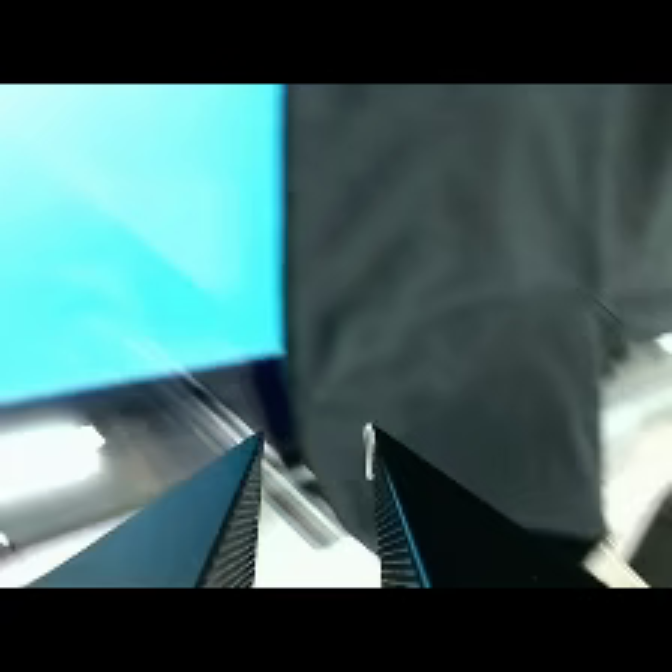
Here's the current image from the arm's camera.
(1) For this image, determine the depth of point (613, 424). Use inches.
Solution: 18.9in
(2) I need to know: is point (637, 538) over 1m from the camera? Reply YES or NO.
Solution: NO
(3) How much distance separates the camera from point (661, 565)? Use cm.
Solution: 59.9cm
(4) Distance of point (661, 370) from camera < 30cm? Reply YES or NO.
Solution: NO
